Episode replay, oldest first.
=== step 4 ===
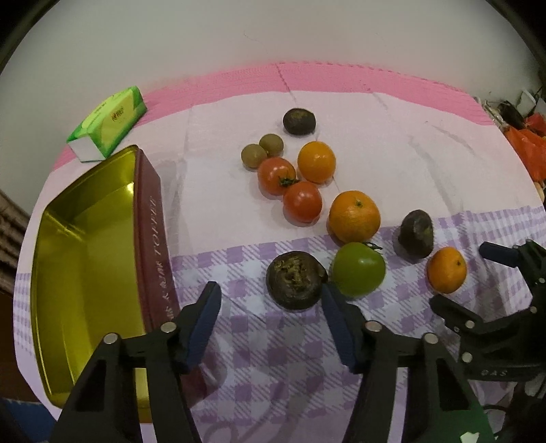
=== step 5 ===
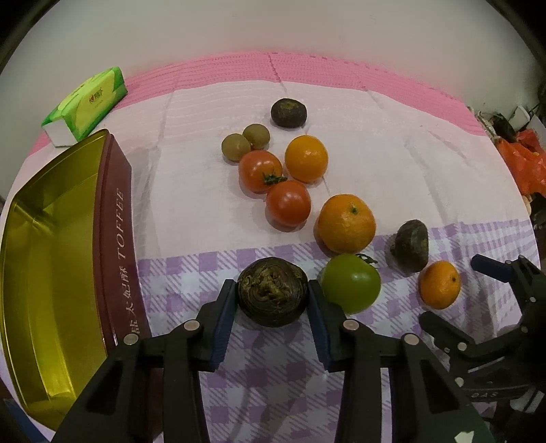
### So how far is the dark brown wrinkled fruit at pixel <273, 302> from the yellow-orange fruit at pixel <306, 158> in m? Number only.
0.103

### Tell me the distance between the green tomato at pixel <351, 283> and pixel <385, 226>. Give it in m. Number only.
0.081

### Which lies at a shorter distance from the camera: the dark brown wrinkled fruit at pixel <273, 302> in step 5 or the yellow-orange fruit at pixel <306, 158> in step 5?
dark brown wrinkled fruit

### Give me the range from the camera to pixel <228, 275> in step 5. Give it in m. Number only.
0.133

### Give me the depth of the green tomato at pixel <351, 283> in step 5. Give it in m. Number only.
0.106

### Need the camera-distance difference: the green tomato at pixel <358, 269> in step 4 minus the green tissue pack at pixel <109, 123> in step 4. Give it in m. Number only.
-0.098

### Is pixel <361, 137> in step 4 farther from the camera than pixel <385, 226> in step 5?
Yes

